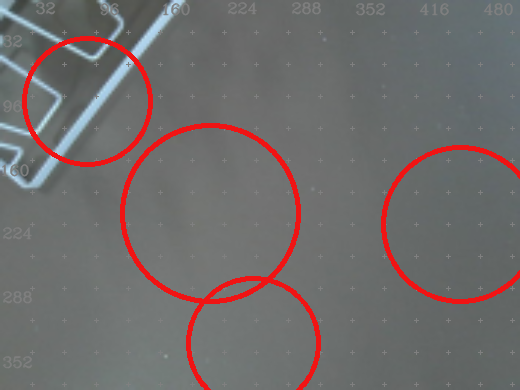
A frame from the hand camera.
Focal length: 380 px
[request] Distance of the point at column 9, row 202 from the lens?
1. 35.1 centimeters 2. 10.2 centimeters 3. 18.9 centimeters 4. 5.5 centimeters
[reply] 1.
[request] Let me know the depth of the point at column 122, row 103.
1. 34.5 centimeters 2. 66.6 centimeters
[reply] 1.
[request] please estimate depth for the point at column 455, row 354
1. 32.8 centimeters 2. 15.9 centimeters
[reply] 1.
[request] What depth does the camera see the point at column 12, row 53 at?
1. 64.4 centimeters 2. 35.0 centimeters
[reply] 2.
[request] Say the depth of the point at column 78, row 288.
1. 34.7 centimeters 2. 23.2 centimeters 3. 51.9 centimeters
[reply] 1.
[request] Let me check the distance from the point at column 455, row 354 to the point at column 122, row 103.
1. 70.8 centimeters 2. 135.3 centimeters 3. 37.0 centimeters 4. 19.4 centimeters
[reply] 3.
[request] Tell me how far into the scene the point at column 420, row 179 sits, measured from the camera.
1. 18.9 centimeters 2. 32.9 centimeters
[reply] 2.
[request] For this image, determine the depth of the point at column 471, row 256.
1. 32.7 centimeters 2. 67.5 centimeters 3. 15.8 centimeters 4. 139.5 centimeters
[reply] 1.
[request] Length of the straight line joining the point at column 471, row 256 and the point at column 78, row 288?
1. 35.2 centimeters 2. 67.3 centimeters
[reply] 1.
